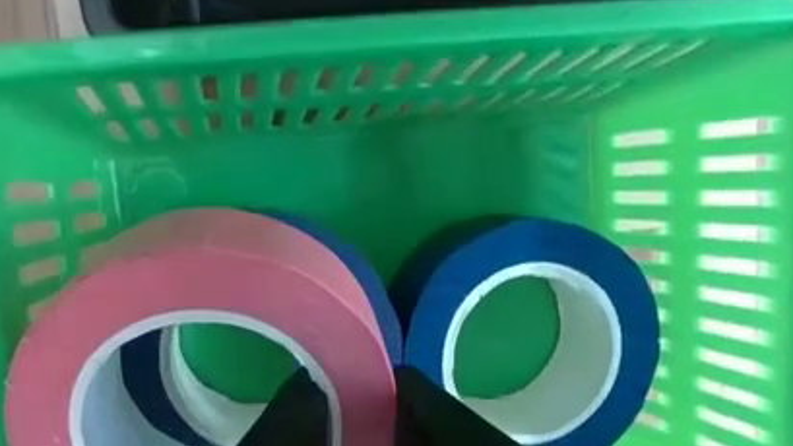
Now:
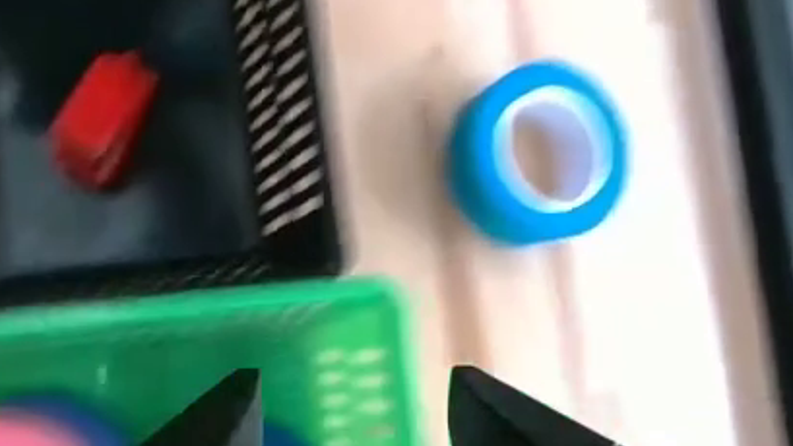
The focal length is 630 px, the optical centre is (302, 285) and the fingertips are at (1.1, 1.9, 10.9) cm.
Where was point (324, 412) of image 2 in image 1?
[618, 213]
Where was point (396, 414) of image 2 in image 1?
[791, 203]
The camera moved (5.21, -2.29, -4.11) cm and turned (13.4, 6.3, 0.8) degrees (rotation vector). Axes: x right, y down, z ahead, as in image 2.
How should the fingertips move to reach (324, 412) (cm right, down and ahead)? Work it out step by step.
Match in image 1: (618, 213)
Lens distortion: small
Corrected for the turn = (618, 213) rotated by (-13.4, -6.3, -0.8) degrees = (535, 357)
Parallax in x = 535 - 324 = 211 px
Pixels from centre = 535 - 302 = 233 px
Depth = (focal length * move right - pixels from centre * move ahead) / parallax = (630 * 5.21 - 233 * (-4.11)) / 211 = (3282.3 - (-957.63)) / 211 = 4239.93 / 211 = 20.1 cm
Right of the camera = (x - centre x) * depth / focal length = (324 - 302) * 20.1 / 630 = 0.7 cm
Down from the camera = (y - centre y) * depth / focal length = (412 - 285) * 20.1 / 630 = 4.1 cm
Offset = (right, down, depth) - fingertips = (0.7, 4.1, 20.1) - (1.1, 1.9, 10.9) = (-0.4, 2.2, 9.2) cm
Between the fingers? no
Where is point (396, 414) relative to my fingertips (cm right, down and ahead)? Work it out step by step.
Match in image 1: (791, 203)
Lens distortion: small
Corrected for the turn = (791, 203) rotated by (-13.4, -6.3, -0.8) degrees = (687, 346)
Parallax in x = 687 - 396 = 291 px
Pixels from centre = 687 - 302 = 385 px
Depth = (focal length * move right - pixels from centre * move ahead) / parallax = (630 * 5.21 - 385 * (-4.11)) / 291 = (3282.3 - (-1582.35)) / 291 = 4864.65 / 291 = 16.7 cm
Right of the camera = (x - centre x) * depth / focal length = (396 - 302) * 16.7 / 630 = 2.5 cm
Down from the camera = (y - centre y) * depth / focal length = (414 - 285) * 16.7 / 630 = 3.4 cm
Offset = (right, down, depth) - fingertips = (2.5, 3.4, 16.7) - (1.1, 1.9, 10.9) = (1.4, 1.5, 5.8) cm
Between the fingers? no
